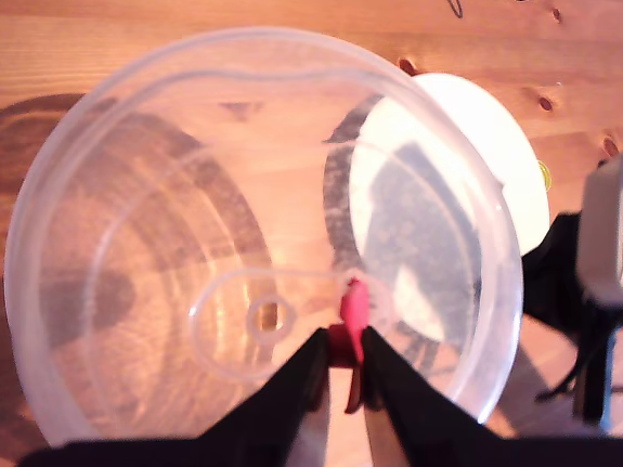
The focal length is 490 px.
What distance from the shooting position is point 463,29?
0.414 metres

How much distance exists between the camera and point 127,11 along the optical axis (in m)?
0.281

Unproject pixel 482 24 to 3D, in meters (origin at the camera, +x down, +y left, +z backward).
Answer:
(-0.183, -0.149, -0.426)

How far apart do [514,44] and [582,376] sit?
30.8 centimetres

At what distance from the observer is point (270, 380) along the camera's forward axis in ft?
0.331

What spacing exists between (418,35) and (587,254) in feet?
0.758

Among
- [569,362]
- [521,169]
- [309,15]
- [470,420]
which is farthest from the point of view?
[569,362]

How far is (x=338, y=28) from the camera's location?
35.1cm

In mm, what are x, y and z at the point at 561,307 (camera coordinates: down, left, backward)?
(45, -153, -294)

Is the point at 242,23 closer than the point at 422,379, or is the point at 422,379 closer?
the point at 422,379

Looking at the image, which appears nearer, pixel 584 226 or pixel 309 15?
pixel 584 226

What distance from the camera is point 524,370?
0.401 m

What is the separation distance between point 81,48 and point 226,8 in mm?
91

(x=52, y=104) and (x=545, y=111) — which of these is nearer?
(x=52, y=104)

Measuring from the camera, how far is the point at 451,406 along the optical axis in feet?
0.288

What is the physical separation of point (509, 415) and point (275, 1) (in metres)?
0.356

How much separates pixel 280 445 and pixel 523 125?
43.1 centimetres

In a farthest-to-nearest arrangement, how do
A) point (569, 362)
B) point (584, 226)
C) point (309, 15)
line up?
point (569, 362) → point (309, 15) → point (584, 226)

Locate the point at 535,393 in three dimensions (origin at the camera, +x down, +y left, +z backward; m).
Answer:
(0.135, -0.188, -0.404)

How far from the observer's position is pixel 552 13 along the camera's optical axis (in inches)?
18.84

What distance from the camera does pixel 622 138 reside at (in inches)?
20.21

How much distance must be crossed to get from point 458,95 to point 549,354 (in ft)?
0.774

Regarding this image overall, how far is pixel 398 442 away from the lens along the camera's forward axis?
85 mm
